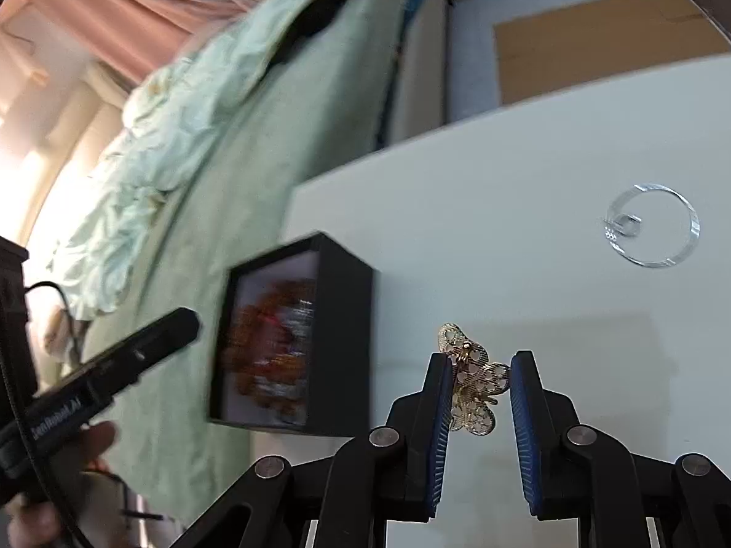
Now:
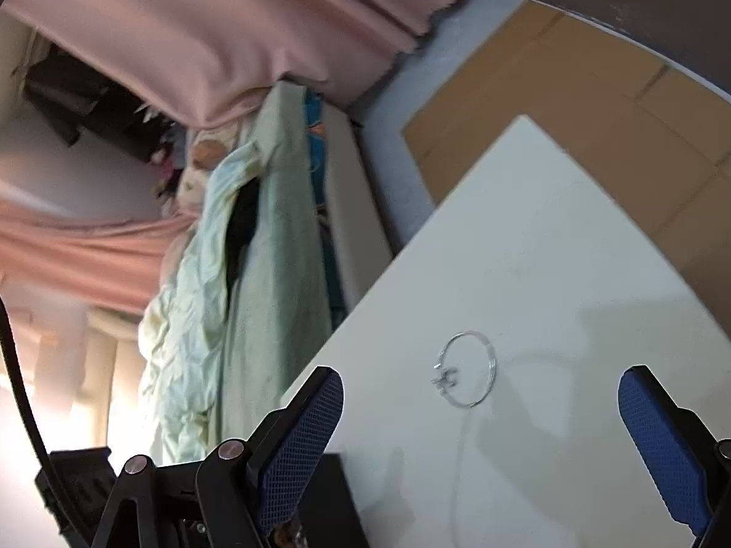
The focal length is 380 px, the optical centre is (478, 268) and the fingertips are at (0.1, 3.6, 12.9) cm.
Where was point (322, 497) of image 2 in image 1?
[337, 309]
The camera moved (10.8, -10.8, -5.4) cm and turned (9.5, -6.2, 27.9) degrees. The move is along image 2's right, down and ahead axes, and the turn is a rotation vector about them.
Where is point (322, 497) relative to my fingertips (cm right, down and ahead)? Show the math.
In image 1: (337, 309)
Lens distortion: too large to triangulate
Depth by eye ~ 26.6 cm
Right of the camera ~ -13.6 cm
Down from the camera ~ 19.9 cm
From the fingertips = (right, down, depth) - fingertips = (-13.6, 19.9, 26.6) - (0.1, 3.6, 12.9) = (-13.7, 16.3, 13.7) cm
If I closed now, would that point be between the fingertips? no
